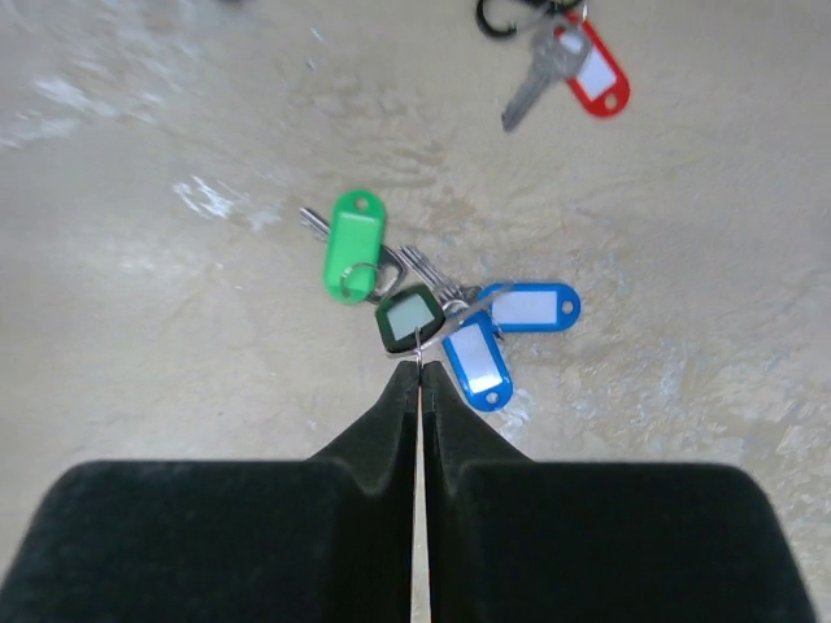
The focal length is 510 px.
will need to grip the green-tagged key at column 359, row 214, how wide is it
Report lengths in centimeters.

Maybe 2.2 centimeters.

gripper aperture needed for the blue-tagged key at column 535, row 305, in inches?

Roughly 0.9 inches.

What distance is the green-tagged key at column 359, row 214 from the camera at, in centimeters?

Maybe 21.9 centimeters.

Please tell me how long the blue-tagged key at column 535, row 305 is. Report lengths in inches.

Roughly 1.7 inches.

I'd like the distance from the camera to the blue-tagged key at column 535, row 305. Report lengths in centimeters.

It's roughly 22.8 centimeters from the lens.

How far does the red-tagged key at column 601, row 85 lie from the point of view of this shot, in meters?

The depth is 0.224 meters.

